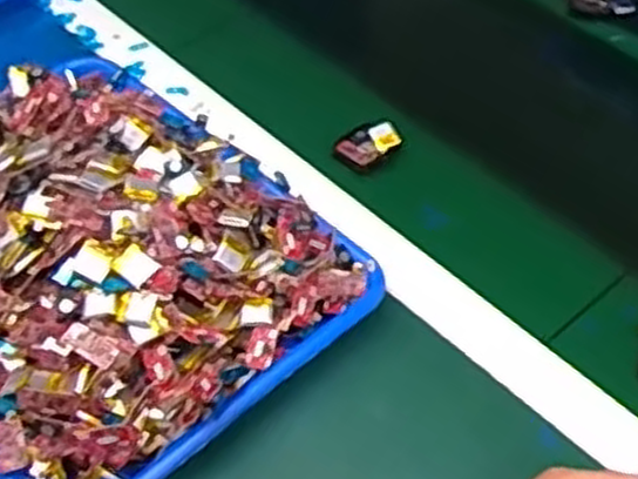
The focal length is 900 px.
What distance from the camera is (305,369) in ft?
1.785

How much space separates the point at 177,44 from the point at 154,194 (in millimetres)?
233

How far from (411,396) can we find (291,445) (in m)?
0.076

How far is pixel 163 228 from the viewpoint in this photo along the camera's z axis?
0.546 metres

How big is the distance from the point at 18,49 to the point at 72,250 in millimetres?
292

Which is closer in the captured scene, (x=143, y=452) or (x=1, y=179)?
(x=143, y=452)

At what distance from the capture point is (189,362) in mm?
516

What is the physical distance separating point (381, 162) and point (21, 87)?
0.252m

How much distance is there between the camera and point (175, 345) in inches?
20.53

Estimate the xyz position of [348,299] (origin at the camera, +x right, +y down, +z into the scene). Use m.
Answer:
(0.019, 0.038, 0.560)

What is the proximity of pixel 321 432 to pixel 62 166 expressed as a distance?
0.757 feet

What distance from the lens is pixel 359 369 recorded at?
54.5 cm

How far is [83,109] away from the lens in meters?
0.618

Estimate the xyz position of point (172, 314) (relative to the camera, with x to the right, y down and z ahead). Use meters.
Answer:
(-0.081, 0.043, 0.526)

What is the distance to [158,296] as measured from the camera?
1.721ft

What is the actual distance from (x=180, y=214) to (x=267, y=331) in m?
0.091

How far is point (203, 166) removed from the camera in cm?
59.5

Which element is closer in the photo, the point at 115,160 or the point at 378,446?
the point at 378,446

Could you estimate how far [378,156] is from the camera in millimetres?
675

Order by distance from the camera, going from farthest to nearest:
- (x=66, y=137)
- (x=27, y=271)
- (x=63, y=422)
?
(x=66, y=137) > (x=27, y=271) > (x=63, y=422)

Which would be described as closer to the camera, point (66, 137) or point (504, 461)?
point (504, 461)

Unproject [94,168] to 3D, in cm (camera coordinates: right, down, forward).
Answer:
(-13.6, -4.3, 58.0)

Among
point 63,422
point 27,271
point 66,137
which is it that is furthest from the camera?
point 66,137
